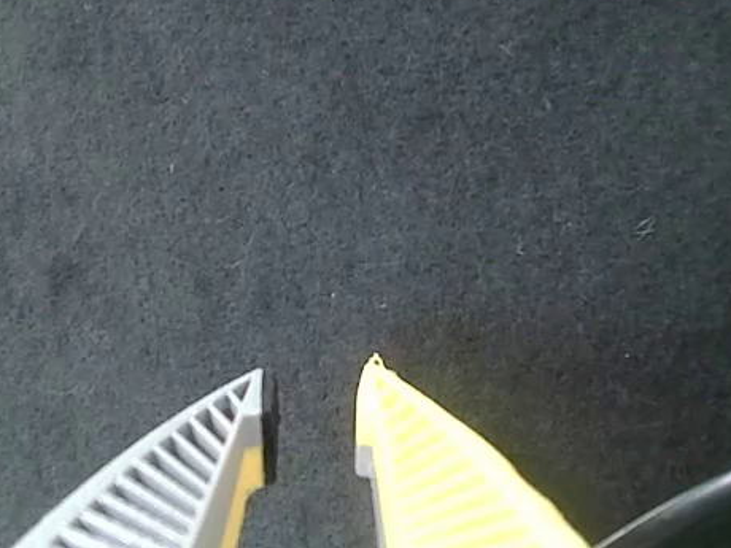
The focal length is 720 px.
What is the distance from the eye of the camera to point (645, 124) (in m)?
0.15

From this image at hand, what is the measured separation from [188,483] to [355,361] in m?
0.07

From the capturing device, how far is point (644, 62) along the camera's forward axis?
158 mm

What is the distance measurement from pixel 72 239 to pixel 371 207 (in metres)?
0.08

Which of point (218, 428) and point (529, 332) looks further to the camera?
point (529, 332)

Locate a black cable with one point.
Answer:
(717, 496)

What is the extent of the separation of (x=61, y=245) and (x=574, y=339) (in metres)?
0.13

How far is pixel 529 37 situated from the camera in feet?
0.55

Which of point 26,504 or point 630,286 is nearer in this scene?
point 630,286

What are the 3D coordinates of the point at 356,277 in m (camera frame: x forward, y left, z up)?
(0.165, 0.002, -0.001)

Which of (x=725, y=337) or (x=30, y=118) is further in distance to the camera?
(x=30, y=118)

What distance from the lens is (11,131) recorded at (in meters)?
0.20

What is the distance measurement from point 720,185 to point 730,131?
1.1 centimetres

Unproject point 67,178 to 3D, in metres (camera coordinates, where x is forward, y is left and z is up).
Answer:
(0.194, 0.082, 0.026)

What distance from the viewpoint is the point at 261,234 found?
0.17m

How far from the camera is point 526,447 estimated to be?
14.8 centimetres

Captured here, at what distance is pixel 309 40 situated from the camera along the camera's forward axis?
0.598ft

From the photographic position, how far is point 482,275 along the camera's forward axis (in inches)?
6.20
